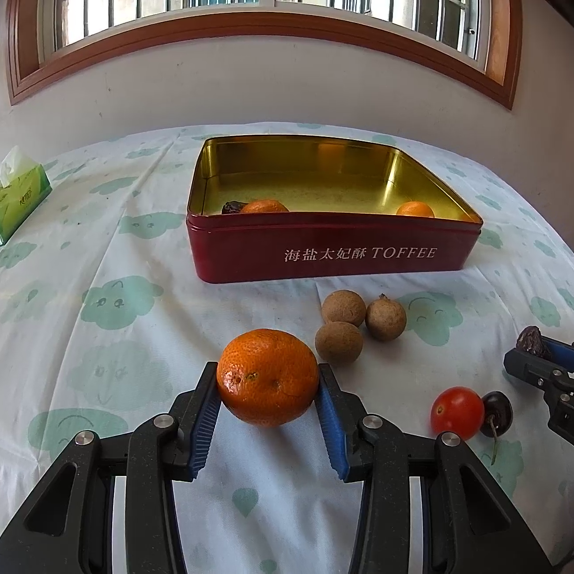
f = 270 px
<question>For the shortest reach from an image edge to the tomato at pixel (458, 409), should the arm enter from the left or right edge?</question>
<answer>Right</answer>
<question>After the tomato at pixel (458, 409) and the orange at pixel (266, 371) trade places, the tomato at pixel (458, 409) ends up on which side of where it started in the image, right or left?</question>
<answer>Left</answer>
